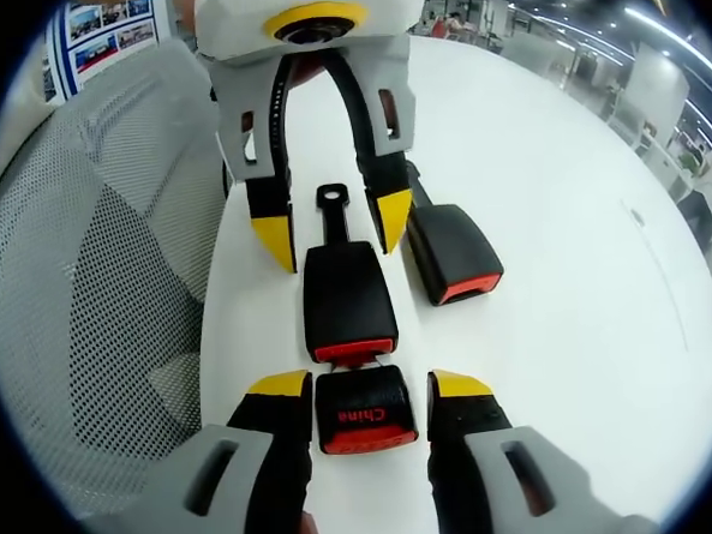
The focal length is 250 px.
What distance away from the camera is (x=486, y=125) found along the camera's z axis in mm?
306

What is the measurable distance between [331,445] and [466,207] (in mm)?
222

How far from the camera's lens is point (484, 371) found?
0.144 m

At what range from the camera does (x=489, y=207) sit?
22.4 cm

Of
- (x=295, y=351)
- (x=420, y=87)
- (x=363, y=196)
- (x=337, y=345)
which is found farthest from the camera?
(x=420, y=87)

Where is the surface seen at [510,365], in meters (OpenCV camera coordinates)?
(0.108, 0.069, 0.145)

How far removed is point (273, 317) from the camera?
0.544 feet

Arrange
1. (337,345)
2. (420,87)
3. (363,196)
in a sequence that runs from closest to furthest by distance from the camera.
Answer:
1. (337,345)
2. (363,196)
3. (420,87)

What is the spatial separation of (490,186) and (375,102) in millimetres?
190

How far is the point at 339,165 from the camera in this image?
0.252 m

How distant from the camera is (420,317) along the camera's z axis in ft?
0.547

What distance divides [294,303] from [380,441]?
0.106 meters

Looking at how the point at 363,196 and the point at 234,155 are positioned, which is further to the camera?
the point at 363,196

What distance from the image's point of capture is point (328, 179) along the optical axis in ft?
0.785

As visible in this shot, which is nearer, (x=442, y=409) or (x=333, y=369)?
(x=442, y=409)

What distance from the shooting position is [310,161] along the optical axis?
0.847 ft

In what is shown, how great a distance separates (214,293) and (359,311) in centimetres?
11.8

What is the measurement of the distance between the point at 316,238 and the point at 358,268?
0.064m

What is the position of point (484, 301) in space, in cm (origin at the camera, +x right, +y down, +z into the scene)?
(9.6, 2.6, 17.3)

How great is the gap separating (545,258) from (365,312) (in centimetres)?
19.0

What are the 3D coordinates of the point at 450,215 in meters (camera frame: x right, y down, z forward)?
(0.069, -0.038, 0.176)

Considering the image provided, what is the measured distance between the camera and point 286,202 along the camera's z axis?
0.125 metres

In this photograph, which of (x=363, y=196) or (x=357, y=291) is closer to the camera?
(x=357, y=291)
